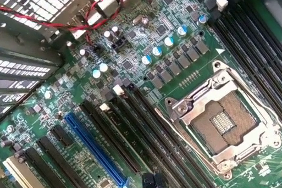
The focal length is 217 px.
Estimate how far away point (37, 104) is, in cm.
22.7
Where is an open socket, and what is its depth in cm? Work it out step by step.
Position in the image: (225, 121)
Endpoints: (199, 86), (252, 155)
Size in the image = sqrt((252 - 199)^2 + (155 - 86)^2) = 87 px
Actual size: about 8.4 cm
Distance from the camera = focal length * actual size / size in the image = 217 * 8.4 / 87 = 21.0 cm
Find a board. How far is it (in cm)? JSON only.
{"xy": [142, 54], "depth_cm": 20.9}
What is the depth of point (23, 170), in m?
0.23
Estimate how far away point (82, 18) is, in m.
0.20
